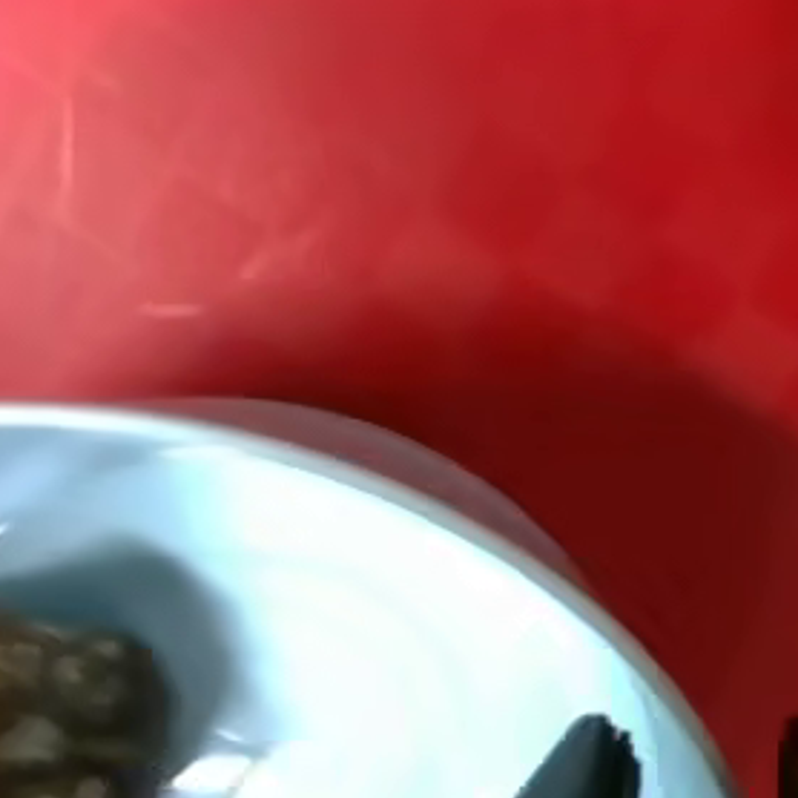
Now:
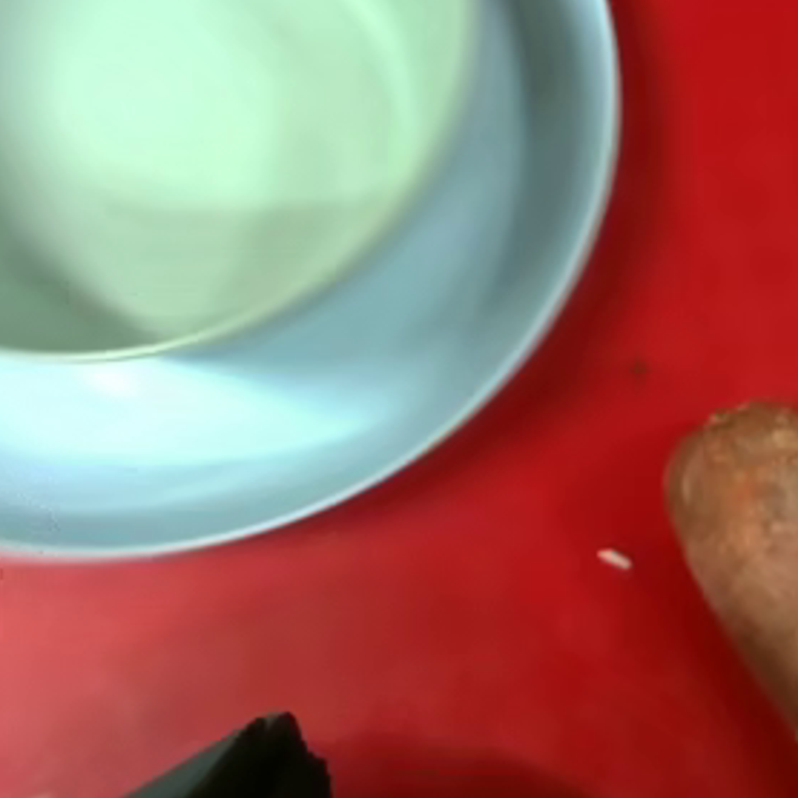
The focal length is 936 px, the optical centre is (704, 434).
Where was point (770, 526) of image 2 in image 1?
out of view
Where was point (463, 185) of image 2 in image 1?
out of view
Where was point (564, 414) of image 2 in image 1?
out of view
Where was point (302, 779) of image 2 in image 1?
on the gripper
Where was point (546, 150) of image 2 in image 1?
out of view
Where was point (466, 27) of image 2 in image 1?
out of view
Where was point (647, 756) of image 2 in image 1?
out of view
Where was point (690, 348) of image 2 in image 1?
out of view
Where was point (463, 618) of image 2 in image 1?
out of view
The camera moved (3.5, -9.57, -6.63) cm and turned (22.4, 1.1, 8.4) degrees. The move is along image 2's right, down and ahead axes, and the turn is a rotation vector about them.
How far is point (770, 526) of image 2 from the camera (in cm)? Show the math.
Same point in image 1: out of view, so can't triangulate
Estimated depth ≈ 17.3 cm
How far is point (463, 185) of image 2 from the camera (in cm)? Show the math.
Same point in image 1: out of view, so can't triangulate
Estimated depth ≈ 19.3 cm
